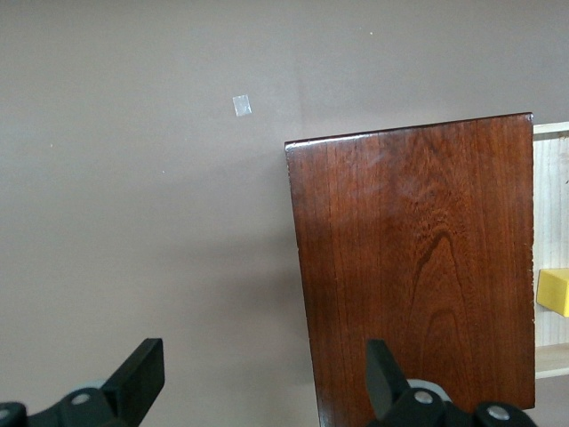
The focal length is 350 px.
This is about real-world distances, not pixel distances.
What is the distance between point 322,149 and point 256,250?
0.911 ft

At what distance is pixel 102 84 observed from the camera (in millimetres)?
538

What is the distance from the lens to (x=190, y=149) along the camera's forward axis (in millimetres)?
557

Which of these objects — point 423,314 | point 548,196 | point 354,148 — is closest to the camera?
point 354,148

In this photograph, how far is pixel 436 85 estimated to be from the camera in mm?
545

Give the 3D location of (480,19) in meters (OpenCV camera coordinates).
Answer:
(0.301, -0.308, 0.531)

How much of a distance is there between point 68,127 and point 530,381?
2.411 ft

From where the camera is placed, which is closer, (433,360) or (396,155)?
(396,155)

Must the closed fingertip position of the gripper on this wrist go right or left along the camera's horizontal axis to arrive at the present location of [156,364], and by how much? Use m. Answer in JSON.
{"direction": "left", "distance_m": 0.045}

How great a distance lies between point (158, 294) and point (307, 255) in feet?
1.13

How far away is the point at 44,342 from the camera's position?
60.6cm

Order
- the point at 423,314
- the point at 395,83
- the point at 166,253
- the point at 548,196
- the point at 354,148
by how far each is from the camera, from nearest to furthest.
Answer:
the point at 354,148
the point at 423,314
the point at 548,196
the point at 395,83
the point at 166,253

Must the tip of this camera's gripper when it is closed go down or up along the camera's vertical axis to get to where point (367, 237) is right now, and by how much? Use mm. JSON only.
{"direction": "up", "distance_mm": 41}

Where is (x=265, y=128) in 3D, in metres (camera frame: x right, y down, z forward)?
(-0.035, -0.142, 0.553)

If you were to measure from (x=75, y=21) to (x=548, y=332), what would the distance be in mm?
844

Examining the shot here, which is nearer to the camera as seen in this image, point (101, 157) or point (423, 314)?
point (423, 314)

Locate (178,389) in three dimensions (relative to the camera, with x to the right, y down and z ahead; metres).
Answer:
(-0.199, 0.313, 0.623)

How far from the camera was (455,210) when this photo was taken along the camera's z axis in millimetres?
365

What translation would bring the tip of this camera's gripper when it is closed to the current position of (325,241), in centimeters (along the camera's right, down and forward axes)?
(5.1, -3.7, 20.3)

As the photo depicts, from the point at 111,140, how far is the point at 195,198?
16.2 cm

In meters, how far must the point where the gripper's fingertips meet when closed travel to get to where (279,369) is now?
0.50

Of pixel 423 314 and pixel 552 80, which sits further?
pixel 552 80

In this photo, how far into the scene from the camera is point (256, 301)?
1.963 feet

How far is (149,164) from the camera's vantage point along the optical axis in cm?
56.0

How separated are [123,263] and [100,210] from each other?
9.7cm

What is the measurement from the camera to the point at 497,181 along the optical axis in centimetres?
36.0

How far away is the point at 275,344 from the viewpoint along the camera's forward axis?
61.1cm
